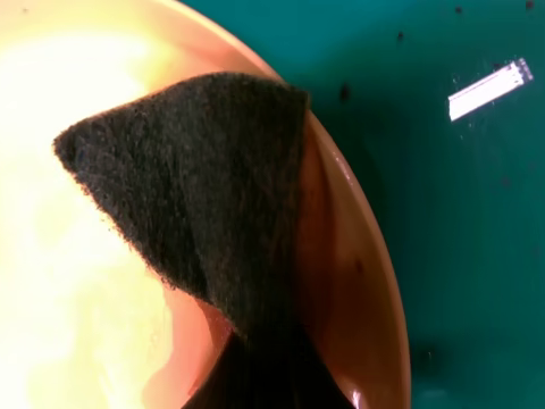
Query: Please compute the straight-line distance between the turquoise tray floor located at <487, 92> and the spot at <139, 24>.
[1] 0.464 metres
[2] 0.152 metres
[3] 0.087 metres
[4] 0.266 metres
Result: [3]
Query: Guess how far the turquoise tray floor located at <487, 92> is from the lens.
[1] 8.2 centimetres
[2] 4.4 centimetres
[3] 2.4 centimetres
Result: [1]
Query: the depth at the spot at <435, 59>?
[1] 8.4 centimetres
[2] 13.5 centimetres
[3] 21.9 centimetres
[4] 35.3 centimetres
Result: [1]
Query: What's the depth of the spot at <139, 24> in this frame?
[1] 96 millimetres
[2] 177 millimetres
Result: [1]
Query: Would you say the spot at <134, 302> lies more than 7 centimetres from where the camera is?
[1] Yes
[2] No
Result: [1]
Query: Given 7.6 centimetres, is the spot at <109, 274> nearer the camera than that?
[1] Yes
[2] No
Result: [2]
